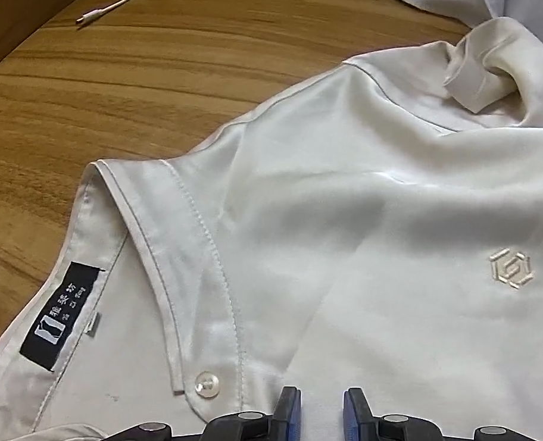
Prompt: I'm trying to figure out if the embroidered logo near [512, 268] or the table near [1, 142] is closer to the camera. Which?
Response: The embroidered logo

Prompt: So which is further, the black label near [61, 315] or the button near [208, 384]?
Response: The black label

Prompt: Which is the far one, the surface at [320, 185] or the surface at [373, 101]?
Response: The surface at [373, 101]

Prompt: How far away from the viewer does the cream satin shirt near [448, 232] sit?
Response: ~0.203 m

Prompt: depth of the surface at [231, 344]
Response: ~0.175 m

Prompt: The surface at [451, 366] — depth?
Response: ~0.166 m

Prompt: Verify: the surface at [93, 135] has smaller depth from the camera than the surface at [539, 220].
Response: No

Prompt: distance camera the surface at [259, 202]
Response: ~0.211 m

